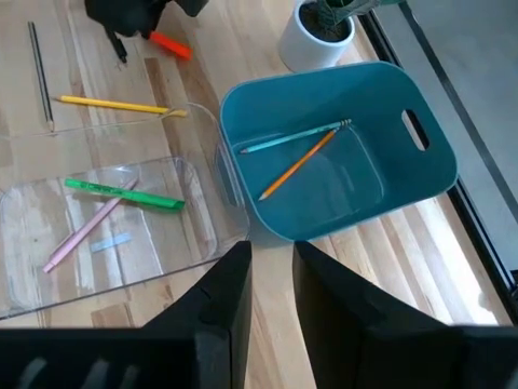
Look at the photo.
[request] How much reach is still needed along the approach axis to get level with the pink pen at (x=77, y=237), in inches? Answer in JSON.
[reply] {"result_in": 10.2}
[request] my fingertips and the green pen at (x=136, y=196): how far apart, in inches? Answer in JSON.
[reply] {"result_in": 13.6}
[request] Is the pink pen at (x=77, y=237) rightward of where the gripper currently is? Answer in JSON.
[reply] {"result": false}
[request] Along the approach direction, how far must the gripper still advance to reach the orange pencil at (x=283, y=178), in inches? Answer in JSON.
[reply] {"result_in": 14.6}
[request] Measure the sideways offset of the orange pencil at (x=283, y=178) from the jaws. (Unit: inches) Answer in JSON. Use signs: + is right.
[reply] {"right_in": 1.7}
